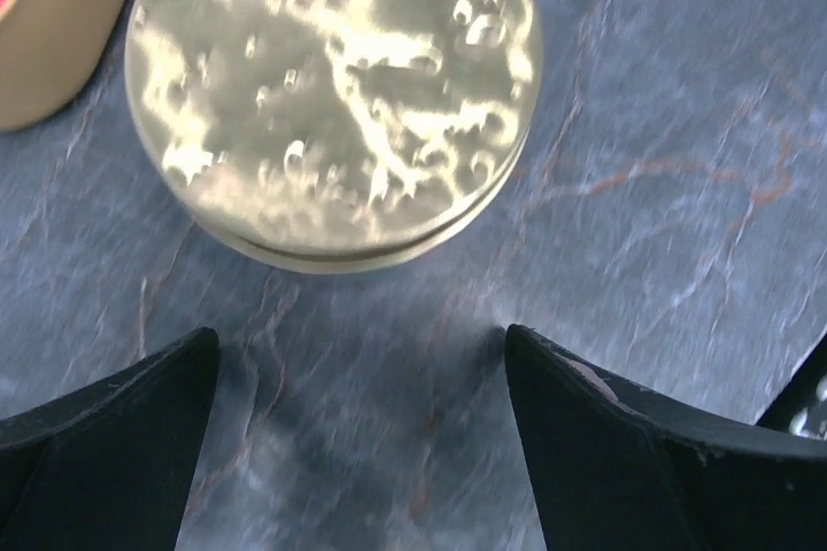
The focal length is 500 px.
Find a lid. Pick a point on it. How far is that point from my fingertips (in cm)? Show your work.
Where the fingertips would meet: pixel (359, 339), depth ≈ 14.9 cm
Lid: pixel (332, 111), depth ≈ 9.3 cm
Ahead = object depth - fingertip depth = 9.3 - 14.9 = -5.6 cm
Right of the fingertips ≈ -0.4 cm
Down from the fingertips ≈ -5.0 cm
Distance = √(ahead² + right² + down²) = √((-5.6)² + (-0.4)² + (-5.0)²) = 7.5 cm
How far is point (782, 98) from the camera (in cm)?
16.4
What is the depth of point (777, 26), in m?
0.167
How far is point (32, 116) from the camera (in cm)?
15.0
